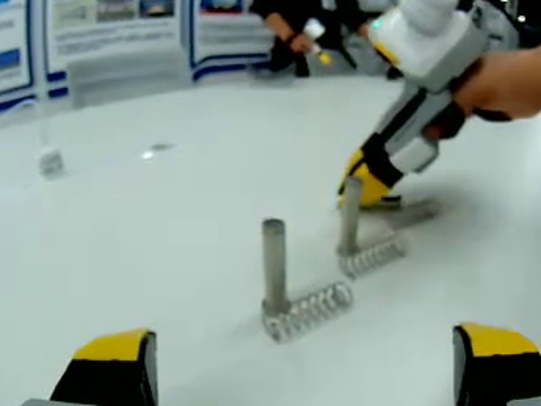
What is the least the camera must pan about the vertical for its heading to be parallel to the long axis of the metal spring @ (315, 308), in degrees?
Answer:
60
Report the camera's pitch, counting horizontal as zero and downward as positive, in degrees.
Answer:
27
